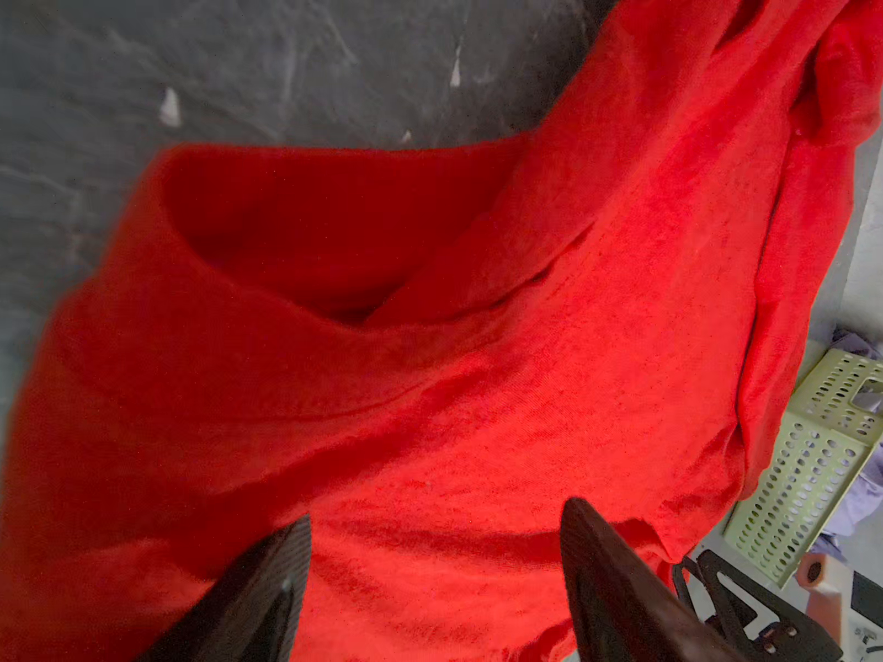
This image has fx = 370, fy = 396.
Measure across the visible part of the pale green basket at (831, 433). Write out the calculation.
Actual size ≈ 32.4 cm
Opposite edges: (754, 564), (868, 359)
Apparent size = sqrt((868 - 754)^2 + (564 - 359)^2) = 235 px
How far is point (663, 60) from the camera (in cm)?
8.6
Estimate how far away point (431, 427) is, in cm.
10.4
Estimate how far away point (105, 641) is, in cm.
7.2
